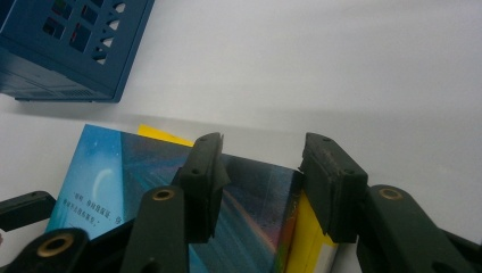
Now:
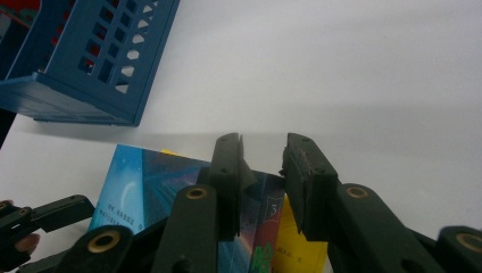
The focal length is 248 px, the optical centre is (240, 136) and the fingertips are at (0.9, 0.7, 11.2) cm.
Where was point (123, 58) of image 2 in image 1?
[99, 24]
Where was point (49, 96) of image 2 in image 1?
[13, 63]
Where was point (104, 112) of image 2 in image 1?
[78, 84]
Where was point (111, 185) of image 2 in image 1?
[79, 172]
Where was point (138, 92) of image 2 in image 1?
[118, 64]
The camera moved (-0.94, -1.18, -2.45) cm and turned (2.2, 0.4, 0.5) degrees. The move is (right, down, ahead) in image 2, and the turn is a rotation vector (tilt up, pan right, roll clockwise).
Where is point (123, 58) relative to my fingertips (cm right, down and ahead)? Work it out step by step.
In image 1: (99, 24)
Lens distortion: small
Without the rotation = (99, 24) rotated by (-2.2, -0.4, -0.5) degrees = (98, 36)
Parallax in x = 98 - 123 = -25 px
Pixels from centre = 98 - 240 = -142 px
Depth = (focal length · move right - pixels from centre · move ahead) / parallax = (248 · (-0.94) - (-142) · (-2.45)) / (-25) = (-233.12 - 347.9) / (-25) = -581.02 / (-25) = 23.2 cm
Right of the camera ≈ -11.1 cm
Down from the camera ≈ -7.4 cm
Offset = (right, down, depth) - fingertips = (-11.1, -7.4, 23.2) - (0.9, 0.7, 11.2) = (-12.0, -8.1, 12.0) cm
Is that point where the fingertips would close? no
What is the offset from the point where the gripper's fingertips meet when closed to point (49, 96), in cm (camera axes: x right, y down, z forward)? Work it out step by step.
In image 1: (13, 63)
Lens distortion: small
Without the rotation = (13, 63) rotated by (-2.2, -0.4, -0.5) degrees = (12, 75)
Parallax in x = 12 - 49 = -37 px
Pixels from centre = 12 - 240 = -228 px
Depth = (focal length · move right - pixels from centre · move ahead) / parallax = (248 · (-0.94) - (-228) · (-2.45)) / (-37) = (-233.12 - 558.6) / (-37) = -791.72 / (-37) = 21.4 cm
Right of the camera ≈ -16.7 cm
Down from the camera ≈ -3.6 cm
Offset = (right, down, depth) - fingertips = (-16.7, -3.6, 21.4) - (0.9, 0.7, 11.2) = (-17.6, -4.3, 10.2) cm
Is that point where the fingertips would close? no
